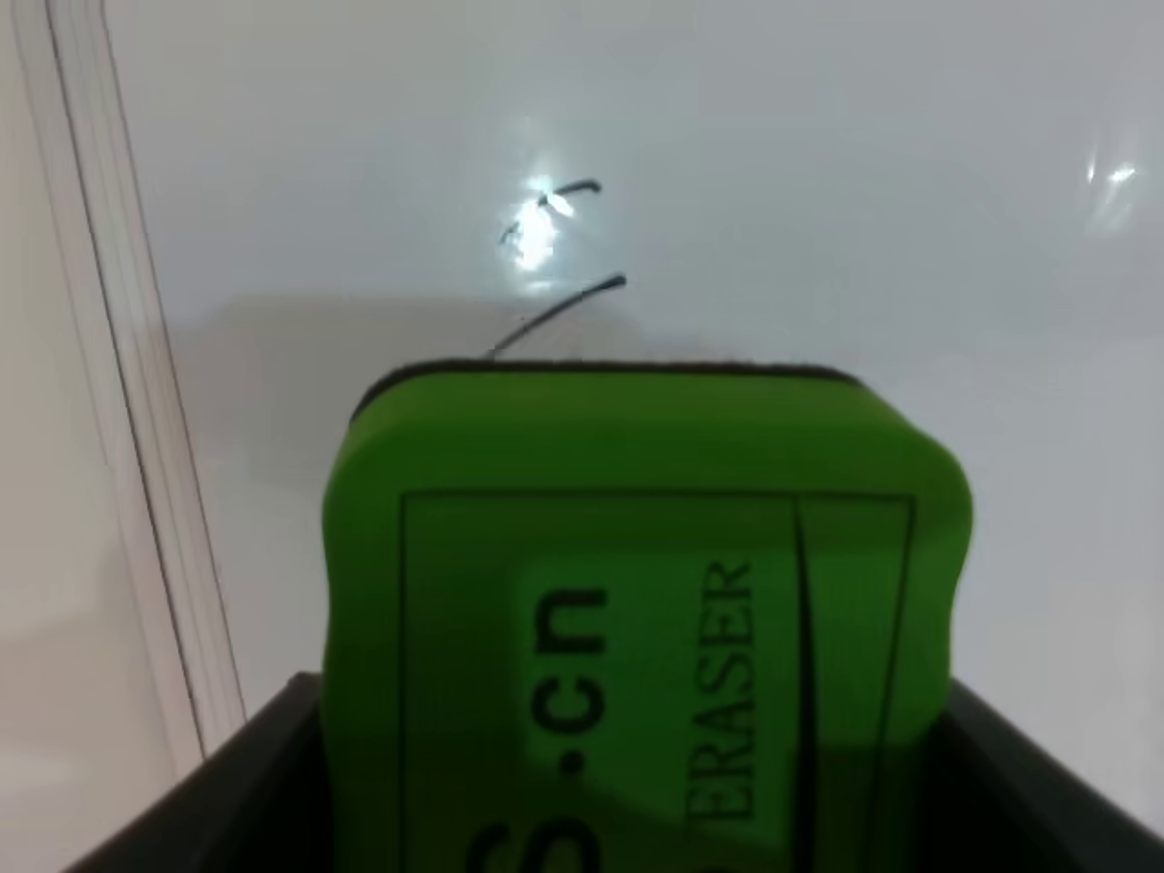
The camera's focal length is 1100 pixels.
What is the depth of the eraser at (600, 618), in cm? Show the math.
Actual size ≈ 5.5 cm
Edge pixels: (330, 615), (951, 622)
Size in pixels = √((951 − 330)² + (622 − 615)²) = 621 px
Depth = focal length × actual size ÷ size in pixels = 1100 × 5.5 ÷ 621 = 9.7 cm
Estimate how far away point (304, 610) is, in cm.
25.7
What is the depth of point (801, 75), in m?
0.256
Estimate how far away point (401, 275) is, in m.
0.247
